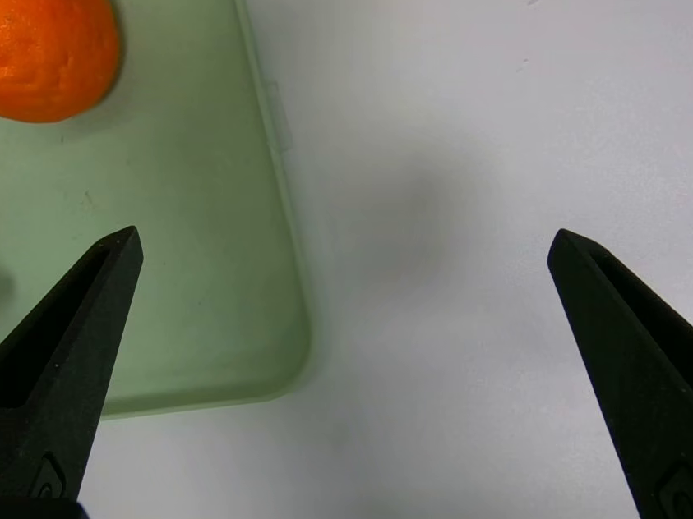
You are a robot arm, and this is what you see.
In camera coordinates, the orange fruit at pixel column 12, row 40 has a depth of 7.5 in.
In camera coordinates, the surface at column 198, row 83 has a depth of 9.7 in.
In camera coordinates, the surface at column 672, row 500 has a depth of 3.1 in.
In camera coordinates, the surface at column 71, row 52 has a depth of 8.2 in.
